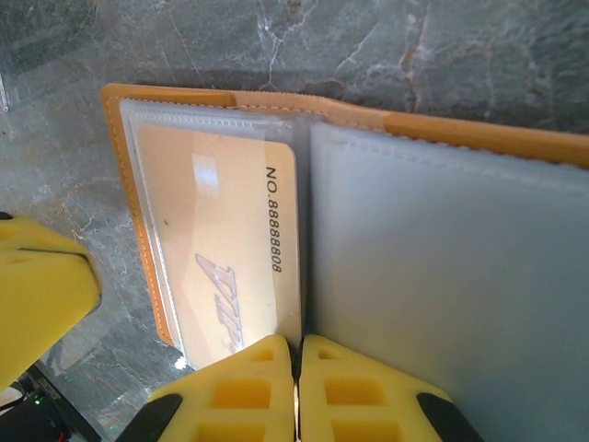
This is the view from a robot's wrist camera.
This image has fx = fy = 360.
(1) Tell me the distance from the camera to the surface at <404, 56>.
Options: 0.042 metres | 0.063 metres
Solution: 0.063 metres
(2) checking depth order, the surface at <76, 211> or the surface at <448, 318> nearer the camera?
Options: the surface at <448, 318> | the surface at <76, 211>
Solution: the surface at <448, 318>
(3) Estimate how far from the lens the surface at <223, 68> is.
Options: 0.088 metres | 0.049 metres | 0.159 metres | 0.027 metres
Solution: 0.088 metres
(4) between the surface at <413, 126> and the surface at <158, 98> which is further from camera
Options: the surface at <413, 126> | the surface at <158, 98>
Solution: the surface at <158, 98>
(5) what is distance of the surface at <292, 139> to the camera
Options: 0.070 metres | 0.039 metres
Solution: 0.070 metres
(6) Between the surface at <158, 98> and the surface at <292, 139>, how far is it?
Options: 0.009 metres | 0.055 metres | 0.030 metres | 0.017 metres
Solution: 0.055 metres
